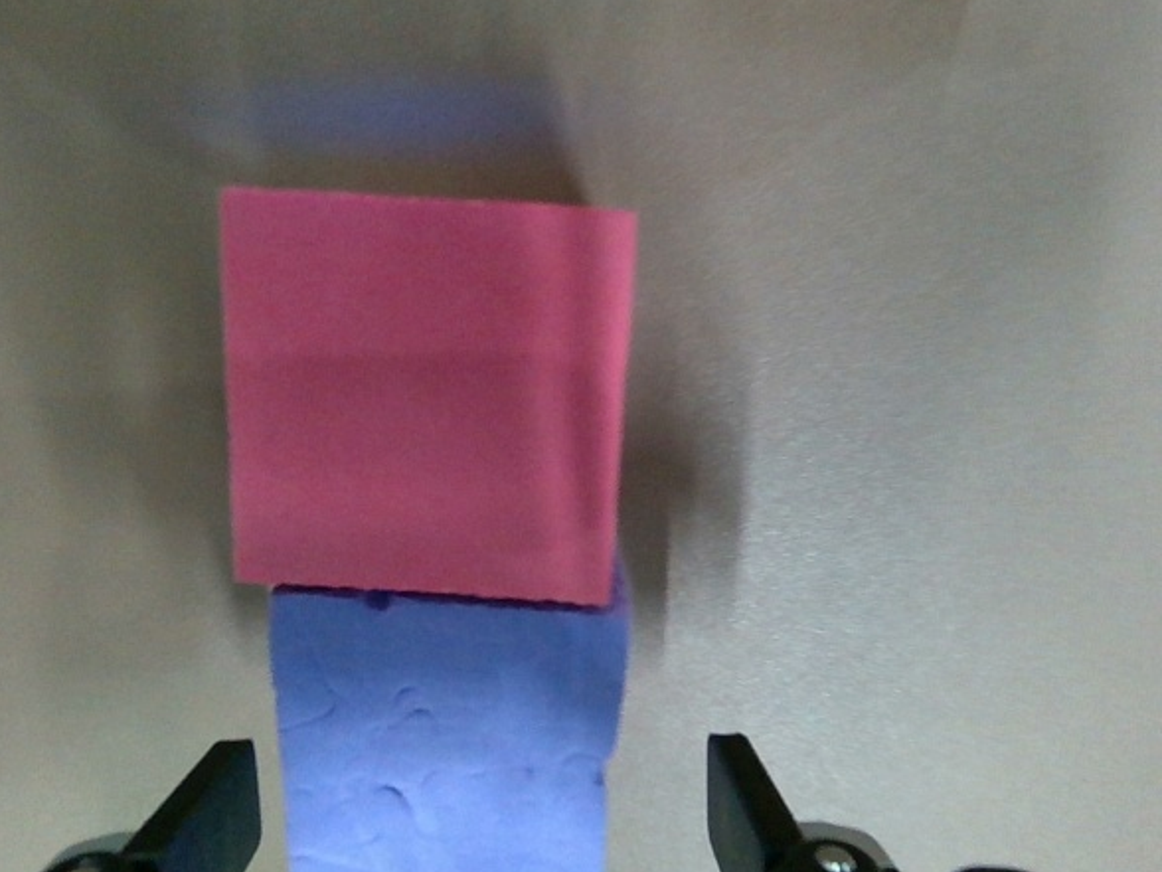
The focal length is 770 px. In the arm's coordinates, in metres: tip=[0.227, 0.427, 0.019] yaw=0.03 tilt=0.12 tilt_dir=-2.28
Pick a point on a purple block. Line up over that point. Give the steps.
Purple block: at (449, 772)
Going straight down, the gripper lands at: (483, 746)
Gap right in the image ≈ -0.001 m
Gap up in the image ≈ 0.015 m, after correcting for the viewing angle (in raw pixels, the point is below the landing spot)
Image right, in the arm's axes = (cos(yaw), sin(yaw)) = (cos(0.03), sin(0.03)) = (1.000, 0.030)
Image up, in the arm's axes = (-sin(yaw), cos(yaw)) = (-0.030, 1.000)
Move = gap right × image right + gap up × image up = -0.001 × (1.000, 0.030) + 0.015 × (-0.030, 1.000) = (-0.001, 0.015) m
New position = tip + move = (0.227, 0.427) + (-0.001, 0.015) = (0.226, 0.442) m
Length of the move = √((-0.001)² + 0.015²) = 0.015 m
Lined up before the move (within 0.02 m)? 0.015 < 0.02, so yes
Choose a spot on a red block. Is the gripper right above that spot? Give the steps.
Red block: at (425, 416)
Going straight down, the gripper lands at: (483, 746)
Gap right in the image ≈ -0.002 m
Gap up in the image ≈ 0.076 m
Image right, in the arm's axes = (cos(yaw), sin(yaw)) = (cos(0.03), sin(0.03)) = (1.000, 0.030)
Image up, in the arm's axes = (-sin(yaw), cos(yaw)) = (-0.030, 1.000)
Move = gap right × image right + gap up × image up = -0.002 × (1.000, 0.030) + 0.076 × (-0.030, 1.000) = (-0.004, 0.076) m
New position = tip + move = (0.227, 0.427) + (-0.004, 0.076) = (0.223, 0.503) m
Length of the move = √((-0.004)² + 0.076²) = 0.076 m
Lined up (within 0.02 m)? 0.076 ≥ 0.02, so no
